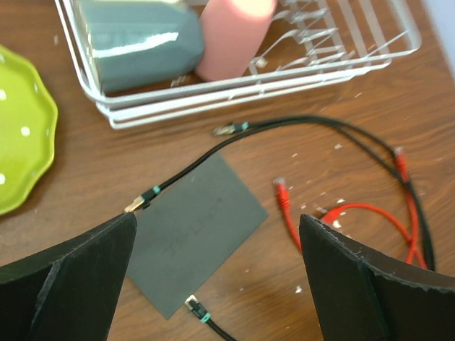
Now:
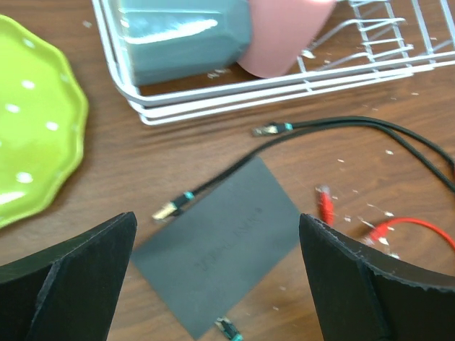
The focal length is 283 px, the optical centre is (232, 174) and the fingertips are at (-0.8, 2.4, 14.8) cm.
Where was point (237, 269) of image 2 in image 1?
[203, 252]
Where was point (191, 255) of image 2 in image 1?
[160, 242]
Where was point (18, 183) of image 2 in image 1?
out of view
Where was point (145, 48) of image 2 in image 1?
[109, 60]
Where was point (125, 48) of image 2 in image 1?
[91, 59]
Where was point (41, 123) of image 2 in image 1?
[14, 130]
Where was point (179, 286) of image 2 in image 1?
[150, 270]
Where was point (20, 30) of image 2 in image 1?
out of view
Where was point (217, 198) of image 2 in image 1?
[182, 192]
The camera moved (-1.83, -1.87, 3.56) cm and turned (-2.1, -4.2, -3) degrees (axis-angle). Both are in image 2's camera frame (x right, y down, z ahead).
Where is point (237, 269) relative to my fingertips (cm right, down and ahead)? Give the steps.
Same point in image 1: (203, 252)
Lens distortion: small
With the camera's turn undone = (203, 252) rotated by (2.1, 4.2, 3) degrees = (220, 240)
Parallax in y = 240 - 269 = -29 px
Pixels from centre = 240 - 174 = 66 px
Depth = (focal length * move down - pixels from centre * move ahead) / parallax = (283 * (-1.87) - 66 * 3.56) / (-29) = (-529.21 - 234.96) / (-29) = -764.17 / (-29) = 26.4 cm
Right of the camera = (x - centre x) * depth / focal length = (237 - 232) * 26.4 / 283 = 0.5 cm
Down from the camera = (y - centre y) * depth / focal length = (269 - 174) * 26.4 / 283 = 8.9 cm
Offset = (right, down, depth) - fingertips = (0.5, 8.9, 26.4) - (-0.8, 2.4, 14.8) = (1.3, 6.5, 11.6) cm
Would closing now pinch that exact spot? no
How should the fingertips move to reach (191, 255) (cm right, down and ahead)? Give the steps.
Same point in image 1: (160, 242)
Lens distortion: small
With the camera's turn undone = (160, 242) rotated by (2.1, 4.2, 3) degrees = (179, 227)
Parallax in y = 227 - 255 = -28 px
Pixels from centre = 227 - 174 = 53 px
Depth = (focal length * move down - pixels from centre * move ahead) / parallax = (283 * (-1.87) - 53 * 3.56) / (-28) = (-529.21 - 188.68) / (-28) = -717.89 / (-28) = 25.6 cm
Right of the camera = (x - centre x) * depth / focal length = (191 - 232) * 25.6 / 283 = -3.7 cm
Down from the camera = (y - centre y) * depth / focal length = (255 - 174) * 25.6 / 283 = 7.3 cm
Offset = (right, down, depth) - fingertips = (-3.7, 7.3, 25.6) - (-0.8, 2.4, 14.8) = (-2.9, 4.9, 10.8) cm
Would closing now pinch that exact spot? no
